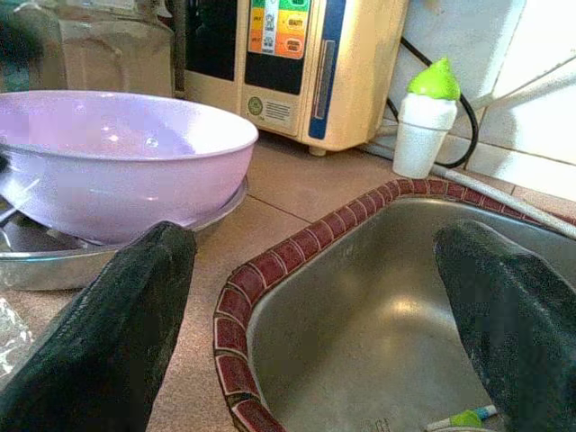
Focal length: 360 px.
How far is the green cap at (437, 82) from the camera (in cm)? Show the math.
Real size: about 3.8 cm
Opposite edges: (415, 93), (454, 76)
Size in the image = sqrt((454 - 415)^2 + (93 - 76)^2) = 43 px
Distance from the camera = focal length * real size / size in the image = 360 * 3.8 / 43 = 31.8 cm
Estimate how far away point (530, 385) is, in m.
0.064
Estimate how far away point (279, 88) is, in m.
0.357
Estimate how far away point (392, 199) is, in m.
0.343
